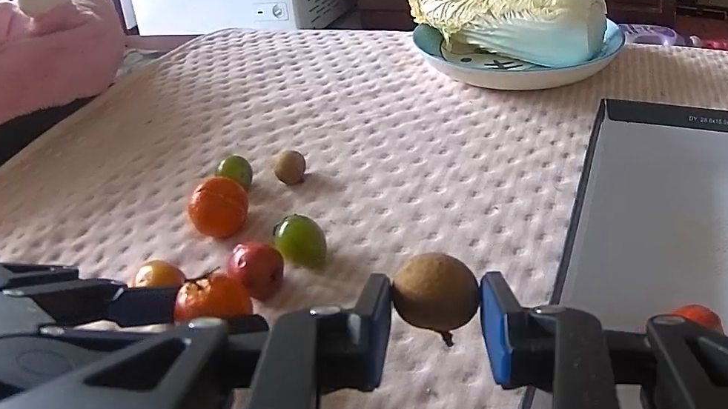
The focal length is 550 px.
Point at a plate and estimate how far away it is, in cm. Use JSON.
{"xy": [520, 75], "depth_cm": 44.4}
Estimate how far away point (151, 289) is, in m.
0.231
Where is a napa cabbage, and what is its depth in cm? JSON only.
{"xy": [508, 20], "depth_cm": 47.9}
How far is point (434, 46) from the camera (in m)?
0.535
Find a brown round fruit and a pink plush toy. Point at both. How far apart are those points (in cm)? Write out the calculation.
Brown round fruit: pixel (436, 290), depth ~ 13.1 cm
Pink plush toy: pixel (15, 46), depth ~ 43.6 cm
Difference across the image ~ 44.9 cm
Depth difference = 43.6 - 13.1 = 30.5 cm
Total distance = sqrt(difference across the image**2 + depth difference**2) = sqrt(44.9**2 + 30.5**2) = 54.3 cm
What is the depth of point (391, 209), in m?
0.344
